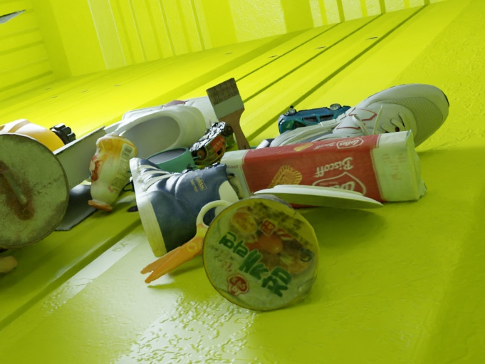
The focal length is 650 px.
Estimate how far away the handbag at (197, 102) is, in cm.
116.6
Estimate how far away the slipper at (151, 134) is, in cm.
106.5
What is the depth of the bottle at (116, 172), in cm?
95.7
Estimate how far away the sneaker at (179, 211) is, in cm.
80.5
